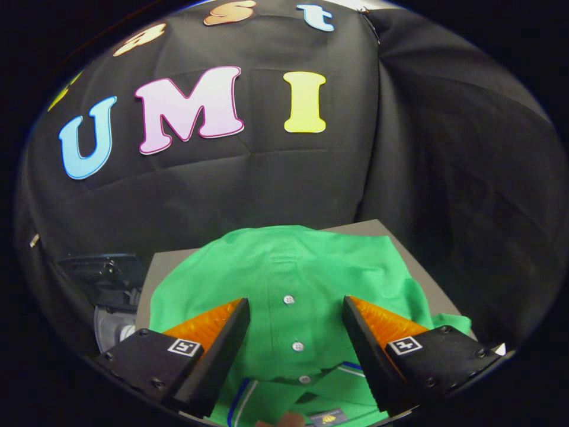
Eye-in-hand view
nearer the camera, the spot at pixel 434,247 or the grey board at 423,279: The grey board at 423,279.
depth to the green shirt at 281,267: 8.2 inches.
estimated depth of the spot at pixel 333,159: 30.1 inches.
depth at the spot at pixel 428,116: 18.4 inches.
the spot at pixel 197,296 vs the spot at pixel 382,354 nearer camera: The spot at pixel 382,354.
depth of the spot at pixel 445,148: 18.1 inches.
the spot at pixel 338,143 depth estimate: 28.5 inches.
